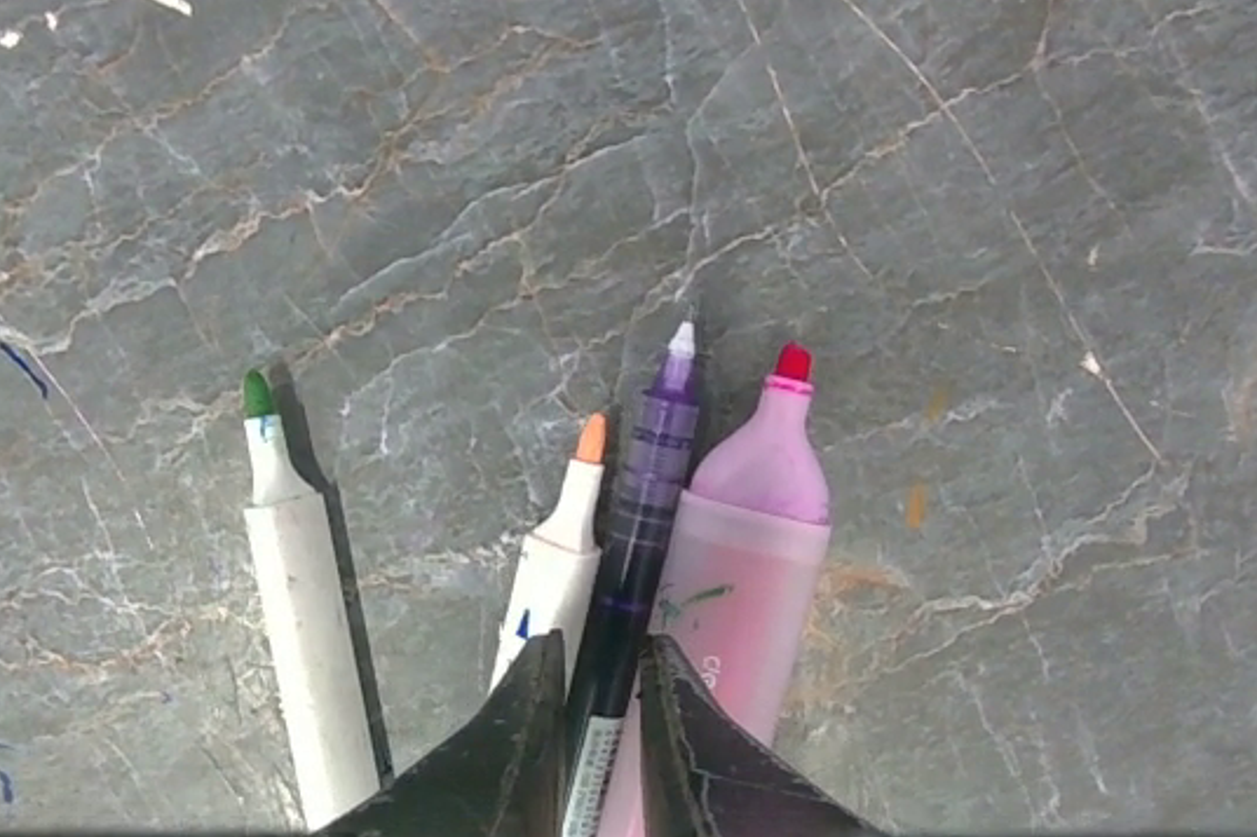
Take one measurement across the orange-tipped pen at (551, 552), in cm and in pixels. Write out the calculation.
Actual size ≈ 1.2 cm
Edges: (521, 545), (596, 564)
Size in pixels = √((596 - 521)² + (564 - 545)²) = 77 px
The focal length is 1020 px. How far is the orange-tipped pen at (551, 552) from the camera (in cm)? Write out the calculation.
Depth = focal length · actual size / size in pixels = 1020 · 1.2 / 77 = 15.9 cm
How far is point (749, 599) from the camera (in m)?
0.152
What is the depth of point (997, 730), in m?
0.169
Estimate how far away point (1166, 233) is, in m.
0.155
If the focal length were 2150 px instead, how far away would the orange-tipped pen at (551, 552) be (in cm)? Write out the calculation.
Depth = focal length · actual size / size in pixels = 2150 · 1.2 / 77 = 33.5 cm
